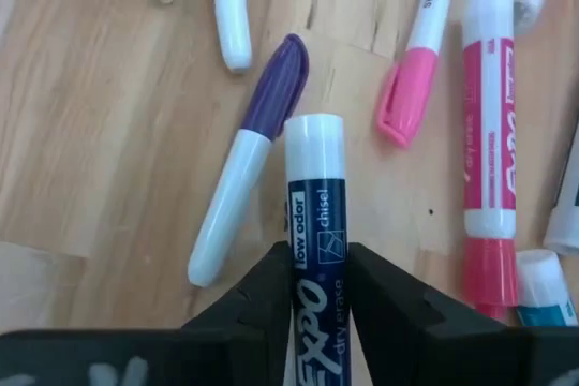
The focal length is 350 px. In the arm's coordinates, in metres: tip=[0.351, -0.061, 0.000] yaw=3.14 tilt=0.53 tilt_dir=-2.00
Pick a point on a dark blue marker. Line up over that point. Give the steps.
Dark blue marker: at (315, 290)
Going straight down, the gripper lands at: (318, 253)
Gap right in the picture ≈ -0.006 m
Gap up in the picture ≈ -0.008 m
Picture right, in the arm's axes = (cos(yaw), sin(yaw)) = (cos(3.14), sin(3.14)) = (-1.000, 0.002)
Picture up, in the arm's axes = (-sin(yaw), cos(yaw)) = (-0.002, -1.000)
Move = gap right * picture right + gap up * picture up = -0.006 * (-1.000, 0.002) + (-0.008) * (-0.002, -1.000) = (0.006, 0.008) m
New position = tip + move = (0.351, -0.061) + (0.006, 0.008) = (0.357, -0.053) m
Length of the move = sqrt(0.006^2 + 0.008^2) = 0.010 m
Lined up to begin with (within 0.02 m)? 0.010 < 0.02, so yes
